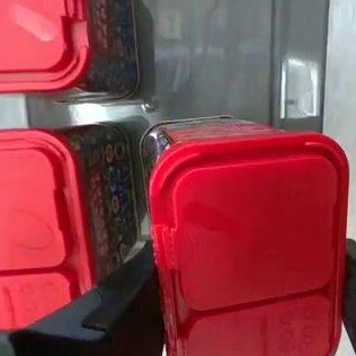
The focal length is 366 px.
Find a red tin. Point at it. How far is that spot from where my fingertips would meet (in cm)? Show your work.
Where the fingertips would meet: at (251, 260), depth ≈ 11.0 cm
Red tin: at (246, 260), depth ≈ 8.4 cm
Ahead = object depth - fingertip depth = 8.4 - 11.0 = -2.6 cm
Right of the fingertips ≈ -0.3 cm
Down from the fingertips ≈ -0.4 cm
Total distance = sqrt(ahead^2 + right^2 + down^2) = sqrt((-2.6)^2 + (-0.3)^2 + (-0.4)^2) = 2.6 cm
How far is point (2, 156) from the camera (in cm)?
9.6
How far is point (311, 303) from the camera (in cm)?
9.1
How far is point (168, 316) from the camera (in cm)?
8.5
